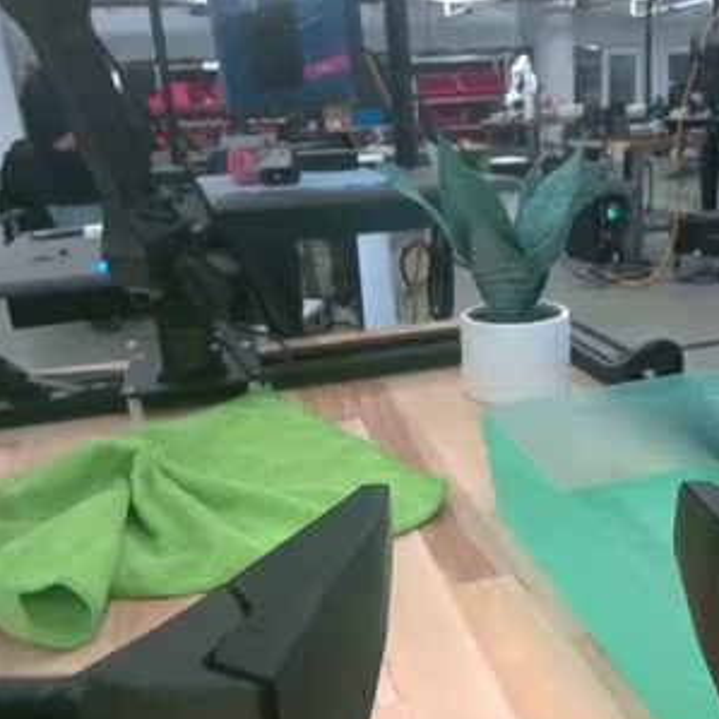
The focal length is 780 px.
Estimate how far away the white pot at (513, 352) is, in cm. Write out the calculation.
Real size ≈ 9.6 cm
Edges: (461, 355), (569, 349)
Size in the image = √((569 - 461)² + (355 - 349)²) = 108 px
Depth = focal length × real size / size in the image = 780 × 9.6 / 108 = 69.3 cm
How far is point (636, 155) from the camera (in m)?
4.997
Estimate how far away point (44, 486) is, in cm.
50.6
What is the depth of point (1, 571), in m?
0.428
